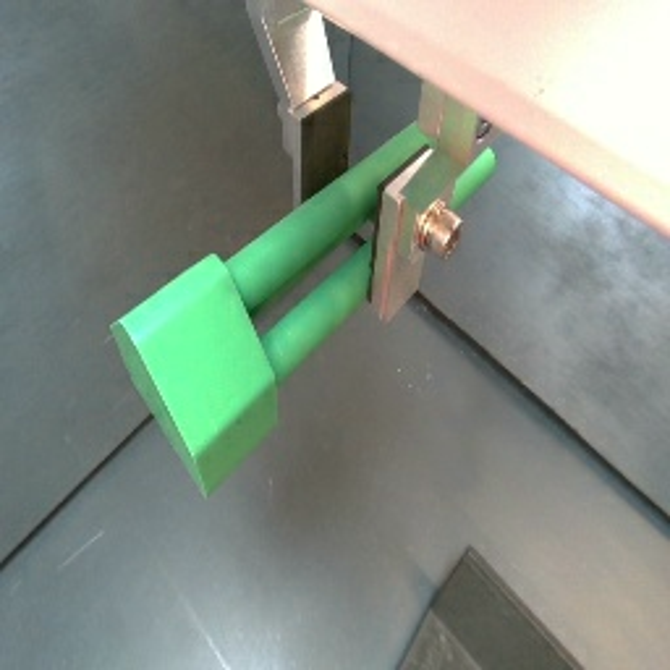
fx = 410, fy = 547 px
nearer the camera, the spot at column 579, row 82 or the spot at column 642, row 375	the spot at column 579, row 82
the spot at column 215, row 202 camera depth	31.2 centimeters
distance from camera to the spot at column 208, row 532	27.2 centimeters
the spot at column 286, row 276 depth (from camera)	12.7 centimeters
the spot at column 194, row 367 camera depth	10.1 centimeters
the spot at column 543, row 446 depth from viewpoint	31.0 centimeters
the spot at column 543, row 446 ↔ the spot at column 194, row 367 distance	29.2 centimeters
